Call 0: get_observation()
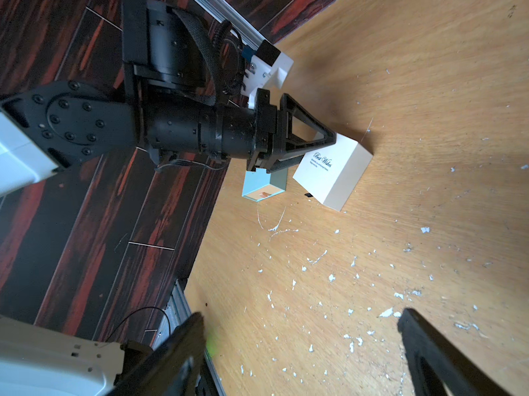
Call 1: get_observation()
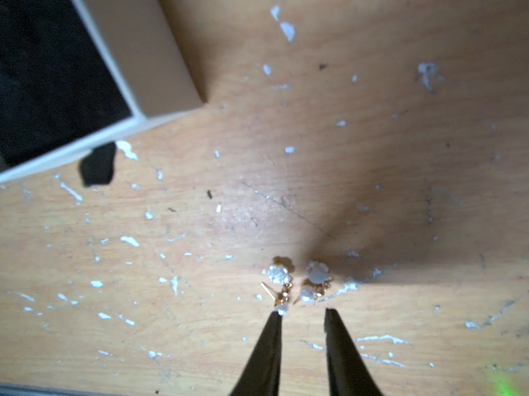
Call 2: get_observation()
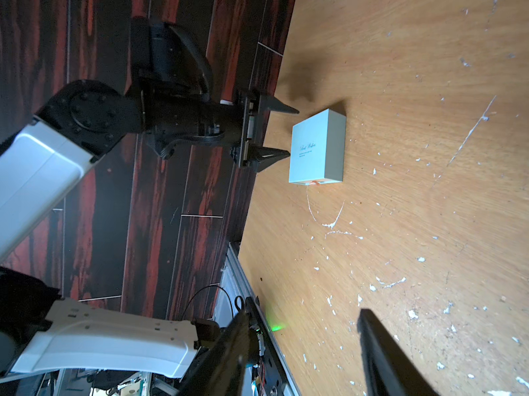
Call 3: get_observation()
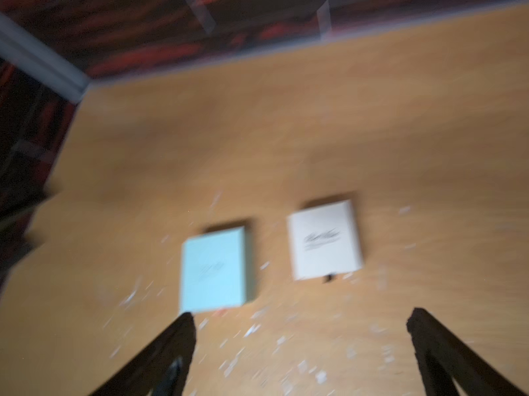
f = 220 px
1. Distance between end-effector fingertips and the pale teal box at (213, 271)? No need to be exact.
24 cm
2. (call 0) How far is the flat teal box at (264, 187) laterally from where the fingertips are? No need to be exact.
left by 6 cm
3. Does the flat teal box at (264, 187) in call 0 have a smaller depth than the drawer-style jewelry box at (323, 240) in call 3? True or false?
false
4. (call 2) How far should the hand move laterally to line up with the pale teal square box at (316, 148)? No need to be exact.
right by 3 cm
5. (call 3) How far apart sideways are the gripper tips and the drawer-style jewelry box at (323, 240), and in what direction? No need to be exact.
right by 3 cm
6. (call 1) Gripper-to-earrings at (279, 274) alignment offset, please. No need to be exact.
left by 1 cm, up by 1 cm
